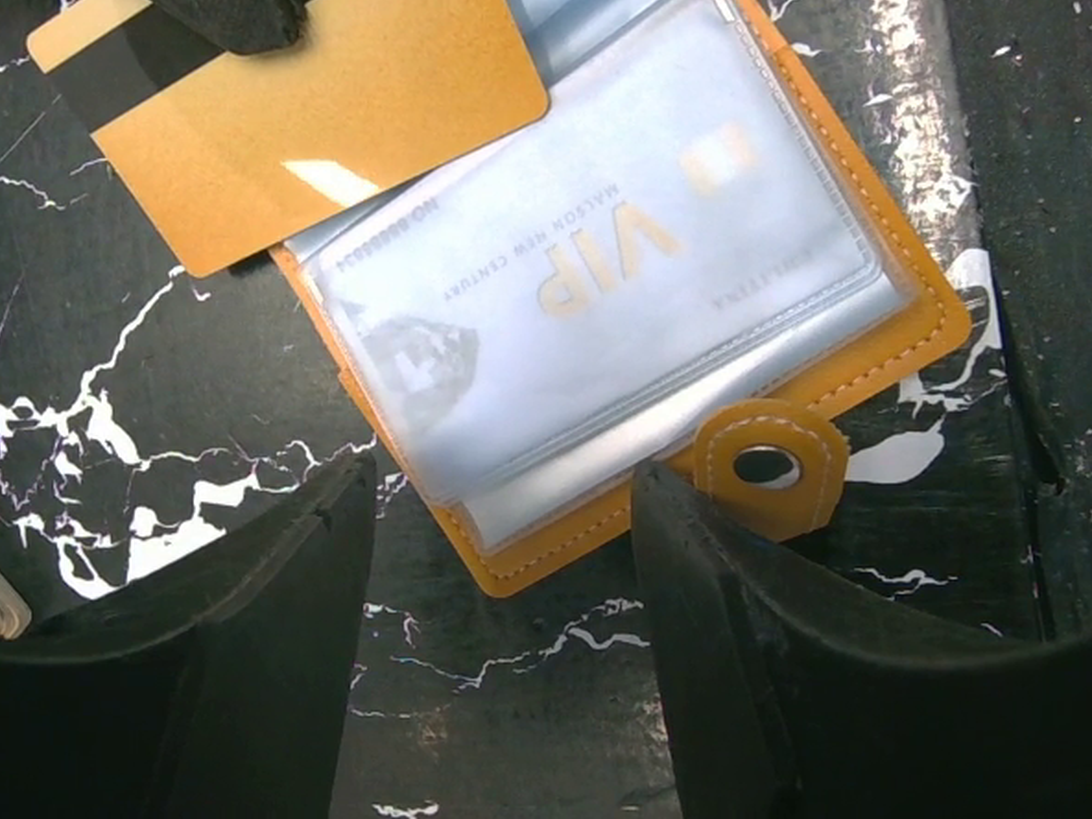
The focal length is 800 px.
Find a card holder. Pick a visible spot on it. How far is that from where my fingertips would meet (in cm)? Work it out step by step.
Where the fingertips would meet: at (498, 479), depth ≈ 14.9 cm
Card holder: at (659, 264), depth ≈ 13.5 cm
Forward = object depth − fingertip depth = 13.5 − 14.9 = -1.4 cm
Right of the fingertips ≈ 2.7 cm
Down from the fingertips ≈ -3.8 cm
Straight-line distance = √(forward² + right² + down²) = √((-1.4)² + 2.7² + (-3.8)²) = 4.9 cm
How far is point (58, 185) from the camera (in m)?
0.187
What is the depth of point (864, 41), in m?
0.135
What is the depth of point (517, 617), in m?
0.167
